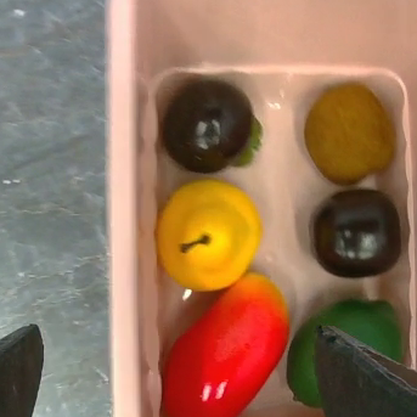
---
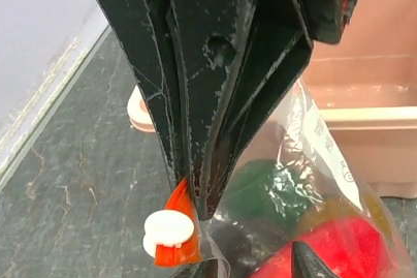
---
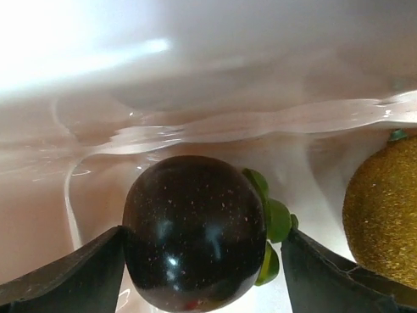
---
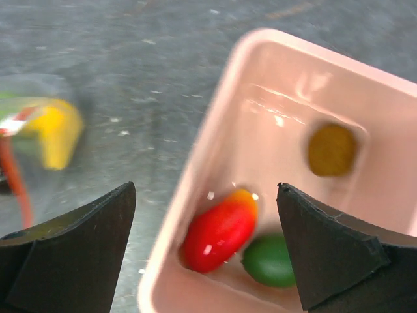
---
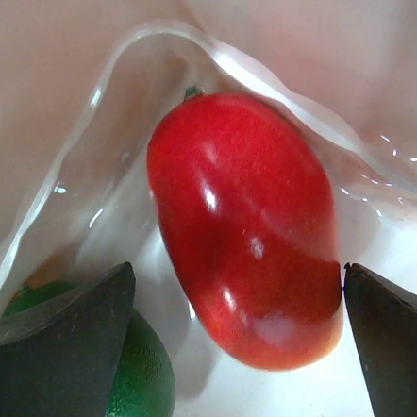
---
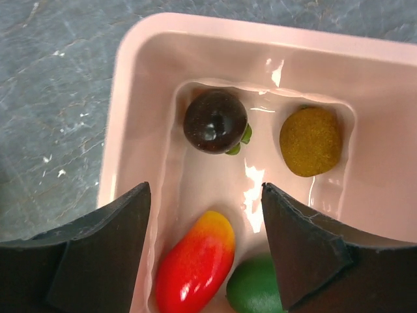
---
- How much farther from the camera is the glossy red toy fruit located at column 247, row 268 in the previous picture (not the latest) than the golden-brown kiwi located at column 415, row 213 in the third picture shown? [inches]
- 1.0 inches
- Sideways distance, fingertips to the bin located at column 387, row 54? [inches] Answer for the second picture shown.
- 6.0 inches right
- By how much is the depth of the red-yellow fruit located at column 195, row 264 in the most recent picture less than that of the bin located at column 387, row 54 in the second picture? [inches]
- 8.5 inches
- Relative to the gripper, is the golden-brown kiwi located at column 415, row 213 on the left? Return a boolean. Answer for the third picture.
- False
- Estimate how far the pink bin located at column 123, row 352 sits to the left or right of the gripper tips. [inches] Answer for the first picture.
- 1.0 inches left
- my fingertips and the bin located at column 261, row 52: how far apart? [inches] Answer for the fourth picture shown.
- 6.4 inches
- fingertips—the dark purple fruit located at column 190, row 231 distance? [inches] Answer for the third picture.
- 1.3 inches
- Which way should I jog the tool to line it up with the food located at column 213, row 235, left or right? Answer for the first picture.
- Right
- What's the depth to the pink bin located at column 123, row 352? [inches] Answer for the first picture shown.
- 8.7 inches
